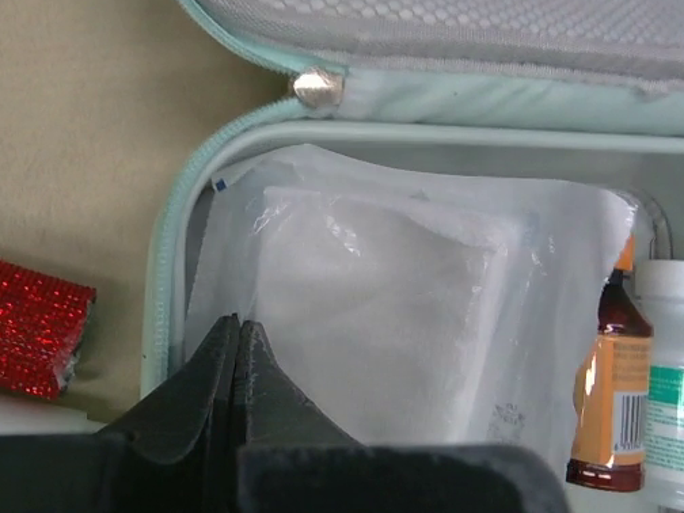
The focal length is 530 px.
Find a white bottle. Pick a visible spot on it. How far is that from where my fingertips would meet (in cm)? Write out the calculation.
Where the fingertips would meet: pixel (239, 329), depth ≈ 14.8 cm
White bottle: pixel (662, 281), depth ≈ 22.0 cm
Forward = object depth − fingertip depth = 22.0 − 14.8 = 7.2 cm
Right of the fingertips ≈ 17.4 cm
Down from the fingertips ≈ -0.8 cm
Total distance = √(forward² + right² + down²) = √(7.2² + 17.4² + (-0.8)²) = 18.8 cm
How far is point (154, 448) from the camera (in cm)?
6.7
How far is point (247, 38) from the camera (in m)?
0.131
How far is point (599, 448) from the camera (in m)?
0.192
